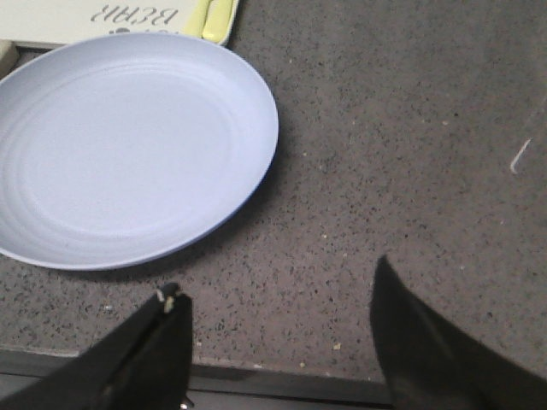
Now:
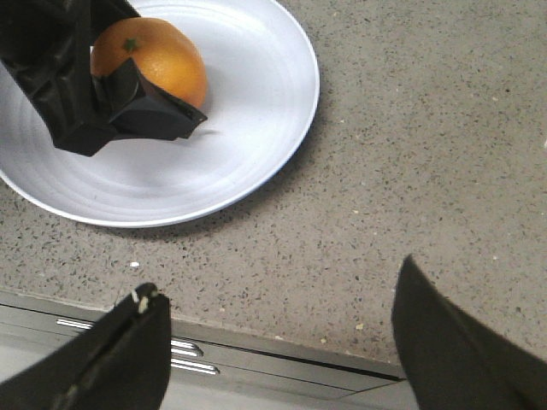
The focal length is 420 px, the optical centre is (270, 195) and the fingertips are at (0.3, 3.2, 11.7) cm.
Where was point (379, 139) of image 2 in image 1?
[341, 167]
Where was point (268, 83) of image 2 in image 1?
[232, 125]
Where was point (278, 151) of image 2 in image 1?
[244, 186]
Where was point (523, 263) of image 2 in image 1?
[489, 270]
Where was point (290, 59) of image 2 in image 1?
[250, 103]
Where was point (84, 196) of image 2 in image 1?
[54, 244]
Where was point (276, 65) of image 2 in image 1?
[238, 109]
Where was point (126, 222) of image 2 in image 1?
[99, 265]
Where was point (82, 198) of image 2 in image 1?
[53, 246]
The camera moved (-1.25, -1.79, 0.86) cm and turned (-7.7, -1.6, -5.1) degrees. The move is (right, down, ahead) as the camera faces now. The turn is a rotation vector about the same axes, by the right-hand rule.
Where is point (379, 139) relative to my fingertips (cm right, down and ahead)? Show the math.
Same point in image 1: (341, 167)
Lens distortion: small
With the camera's turn undone = (341, 167) rotated by (7.7, 1.6, 5.1) degrees = (359, 116)
Parallax in y = 116 - 139 = -23 px
Pixels from centre = 116 - 195 = -79 px
Depth = (focal length × move down - pixels from centre × move ahead) / parallax = (420 × (-1.79) - (-79) × 0.86) / (-23) = (-751.8 - (-67.94)) / (-23) = -683.86 / (-23) = 29.7 cm
Right of the camera = (x - centre x) × depth / focal length = (379 - 270) × 29.7 / 420 = 7.7 cm
Down from the camera = (y - centre y) × depth / focal length = (139 - 195) × 29.7 / 420 = -4.0 cm
Offset = (right, down, depth) - fingertips = (7.7, -4.0, 29.7) - (0.3, 3.2, 11.7) = (7.4, -7.2, 18.0) cm
Between the fingers? no
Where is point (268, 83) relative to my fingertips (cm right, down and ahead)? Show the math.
Same point in image 1: (232, 125)
Lens distortion: small
With the camera's turn undone = (232, 125) rotated by (7.7, 1.6, 5.1) degrees = (252, 63)
Parallax in y = 63 - 83 = -20 px
Pixels from centre = 63 - 195 = -132 px
Depth = (focal length × move down - pixels from centre × move ahead) / parallax = (420 × (-1.79) - (-132) × 0.86) / (-20) = (-751.8 - (-113.52)) / (-20) = -638.28 / (-20) = 31.9 cm
Right of the camera = (x - centre x) × depth / focal length = (268 - 270) × 31.9 / 420 = -0.2 cm
Down from the camera = (y - centre y) × depth / focal length = (83 - 195) × 31.9 / 420 = -8.5 cm
Offset = (right, down, depth) - fingertips = (-0.2, -8.5, 31.9) - (0.3, 3.2, 11.7) = (-0.5, -11.7, 20.2) cm
Between the fingers? no
